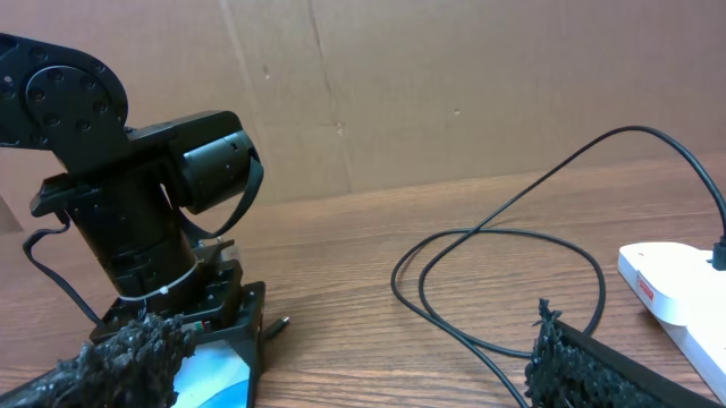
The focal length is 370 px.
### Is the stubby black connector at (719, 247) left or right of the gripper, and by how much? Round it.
right by 26 centimeters

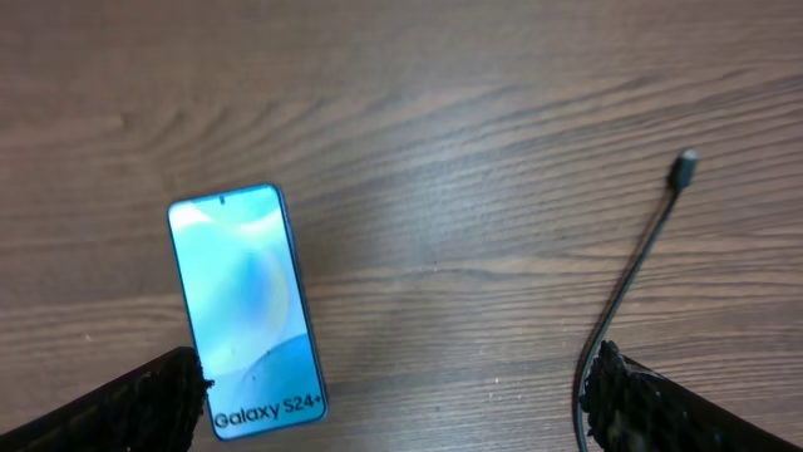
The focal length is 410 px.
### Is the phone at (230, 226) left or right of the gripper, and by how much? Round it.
left by 11 centimeters

